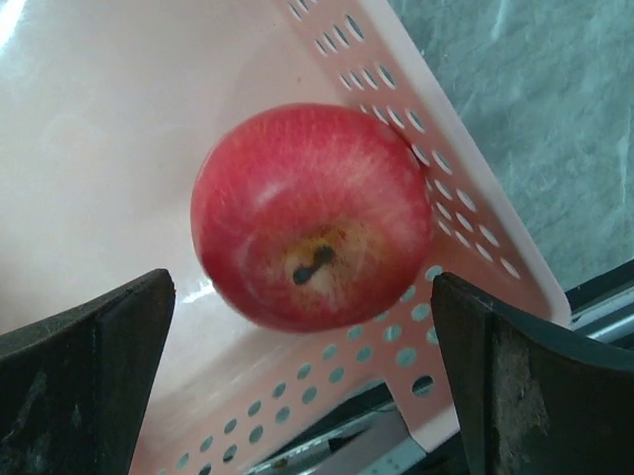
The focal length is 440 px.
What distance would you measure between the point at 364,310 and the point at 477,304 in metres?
0.038

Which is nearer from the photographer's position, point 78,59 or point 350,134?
point 350,134

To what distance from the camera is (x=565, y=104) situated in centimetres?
19.7

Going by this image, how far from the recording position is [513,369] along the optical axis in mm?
88

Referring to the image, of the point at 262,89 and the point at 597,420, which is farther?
the point at 262,89

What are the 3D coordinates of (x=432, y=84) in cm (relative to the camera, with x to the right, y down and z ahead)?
(2.7, -3.6, 10.3)

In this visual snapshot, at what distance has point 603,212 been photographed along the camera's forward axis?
221mm

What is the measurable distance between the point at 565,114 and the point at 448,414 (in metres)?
0.146

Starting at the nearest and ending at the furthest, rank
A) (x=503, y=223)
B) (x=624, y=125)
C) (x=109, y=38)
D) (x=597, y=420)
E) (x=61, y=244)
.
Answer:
1. (x=597, y=420)
2. (x=503, y=223)
3. (x=109, y=38)
4. (x=61, y=244)
5. (x=624, y=125)

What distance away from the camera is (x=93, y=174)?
0.176m

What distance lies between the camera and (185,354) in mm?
213

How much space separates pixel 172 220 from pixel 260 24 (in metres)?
0.087

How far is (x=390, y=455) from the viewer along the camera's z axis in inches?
5.88

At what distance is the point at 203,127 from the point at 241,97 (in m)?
0.019

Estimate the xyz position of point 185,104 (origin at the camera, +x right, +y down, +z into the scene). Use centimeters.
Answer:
(-5.2, -5.3, 17.2)

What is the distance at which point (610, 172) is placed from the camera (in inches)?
8.38

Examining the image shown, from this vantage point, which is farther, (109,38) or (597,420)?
(109,38)

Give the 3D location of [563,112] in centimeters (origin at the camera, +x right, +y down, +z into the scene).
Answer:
(11.4, -5.8, 19.8)

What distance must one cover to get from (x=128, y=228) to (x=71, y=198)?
25 mm

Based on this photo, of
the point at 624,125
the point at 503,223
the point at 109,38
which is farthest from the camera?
the point at 624,125

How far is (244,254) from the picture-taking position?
0.127m

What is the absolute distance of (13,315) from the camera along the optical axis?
0.192 metres
